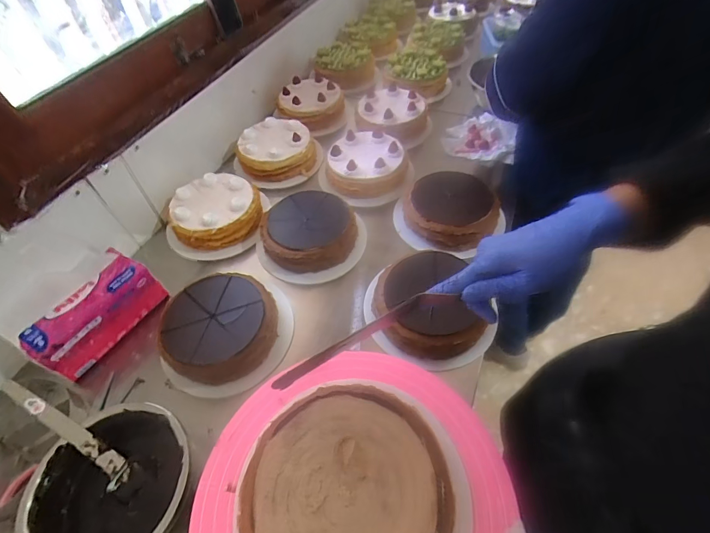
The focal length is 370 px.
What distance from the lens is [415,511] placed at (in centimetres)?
28.8

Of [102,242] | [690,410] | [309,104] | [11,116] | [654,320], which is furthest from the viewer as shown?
[654,320]

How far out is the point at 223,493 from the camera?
353 mm

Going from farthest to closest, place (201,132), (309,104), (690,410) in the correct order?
1. (309,104)
2. (201,132)
3. (690,410)

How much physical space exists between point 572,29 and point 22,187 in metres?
0.86

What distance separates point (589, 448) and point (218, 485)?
1.212ft

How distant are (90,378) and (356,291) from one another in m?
0.44

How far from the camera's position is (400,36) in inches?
50.54

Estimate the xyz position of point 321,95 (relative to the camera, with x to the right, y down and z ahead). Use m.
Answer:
(-0.088, -0.443, 0.949)

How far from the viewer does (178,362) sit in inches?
20.31

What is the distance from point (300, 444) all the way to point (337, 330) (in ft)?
0.92

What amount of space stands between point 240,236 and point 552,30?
2.068 ft

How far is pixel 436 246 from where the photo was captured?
2.224 ft

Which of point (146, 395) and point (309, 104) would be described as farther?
point (309, 104)

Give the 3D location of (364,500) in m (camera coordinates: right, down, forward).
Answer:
(0.007, 0.188, 0.295)

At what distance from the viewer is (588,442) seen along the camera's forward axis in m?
0.37

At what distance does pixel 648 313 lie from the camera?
1247mm

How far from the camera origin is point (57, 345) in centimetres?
52.0

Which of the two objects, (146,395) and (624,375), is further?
(146,395)

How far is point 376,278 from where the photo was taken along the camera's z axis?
24.69 inches

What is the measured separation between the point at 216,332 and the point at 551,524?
1.583 feet

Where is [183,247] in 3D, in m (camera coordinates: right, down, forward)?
(-0.329, -0.037, 0.703)
